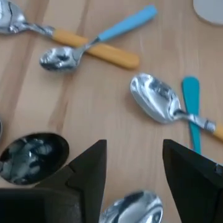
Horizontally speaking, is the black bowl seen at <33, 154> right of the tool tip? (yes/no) No.
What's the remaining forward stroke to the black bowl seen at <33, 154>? 0.042 meters.
